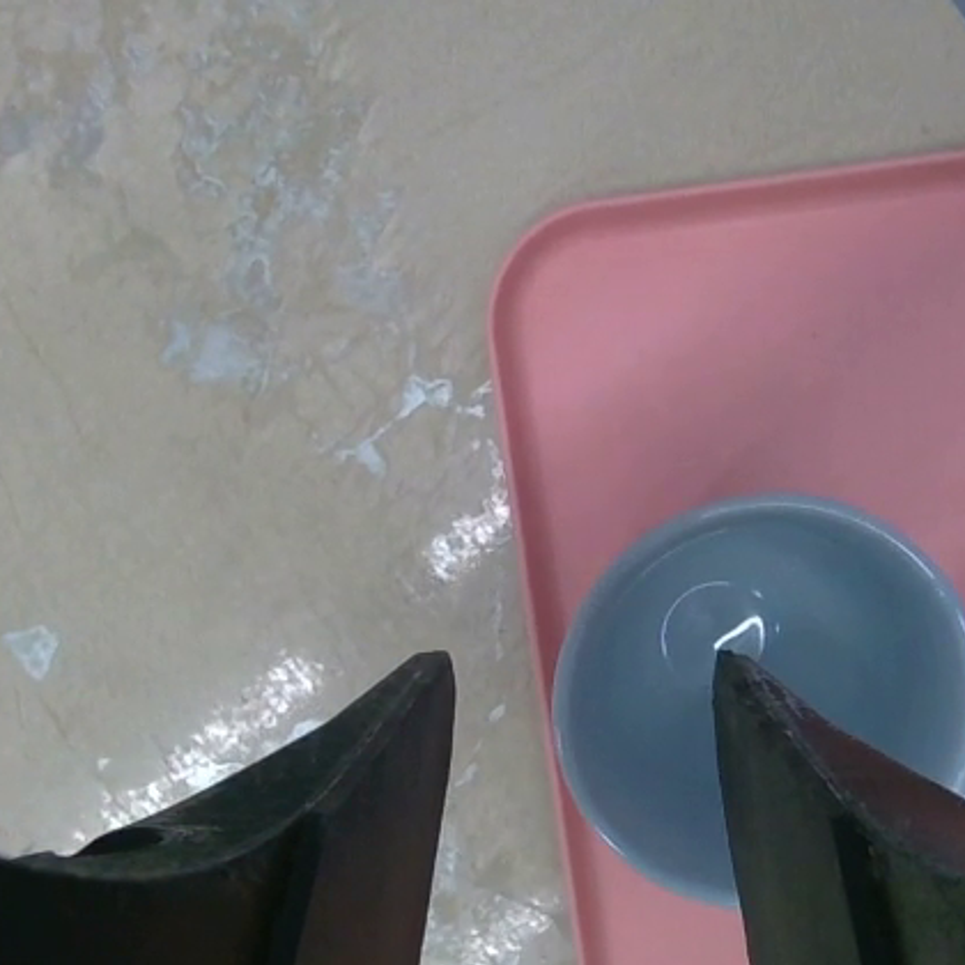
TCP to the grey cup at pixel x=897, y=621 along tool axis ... 3.5 cm.
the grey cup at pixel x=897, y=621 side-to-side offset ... 6.8 cm right.
